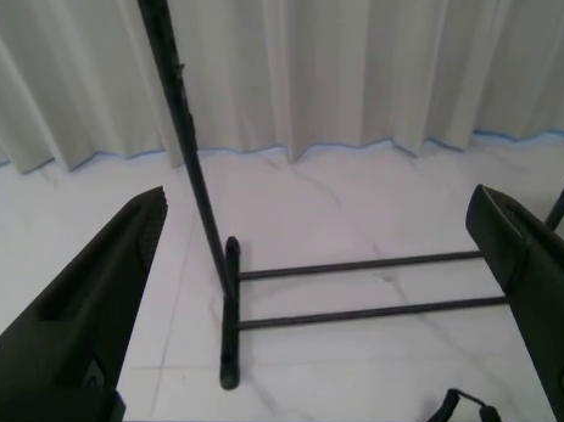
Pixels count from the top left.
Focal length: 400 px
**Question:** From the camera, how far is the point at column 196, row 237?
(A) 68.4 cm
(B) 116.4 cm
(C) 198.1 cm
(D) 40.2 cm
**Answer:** (B) 116.4 cm

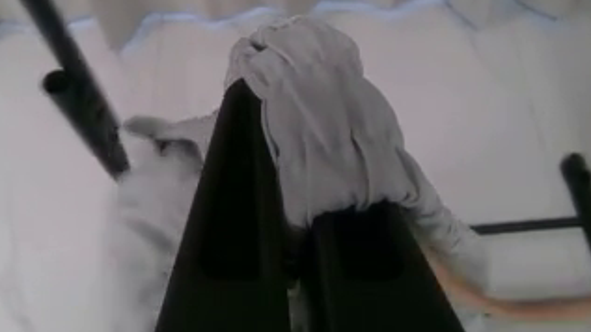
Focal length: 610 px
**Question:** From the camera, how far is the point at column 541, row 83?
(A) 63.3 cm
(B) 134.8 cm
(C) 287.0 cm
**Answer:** (B) 134.8 cm

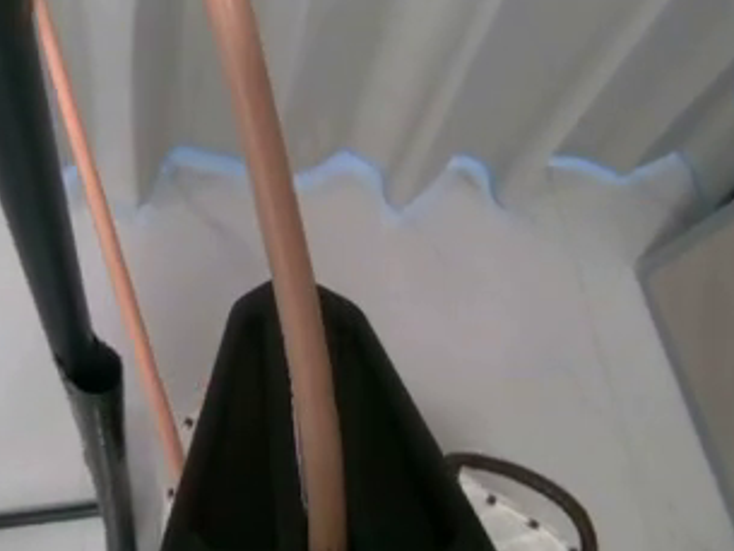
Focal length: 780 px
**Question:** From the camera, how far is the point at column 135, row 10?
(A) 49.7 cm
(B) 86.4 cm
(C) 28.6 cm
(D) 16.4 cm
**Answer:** (B) 86.4 cm

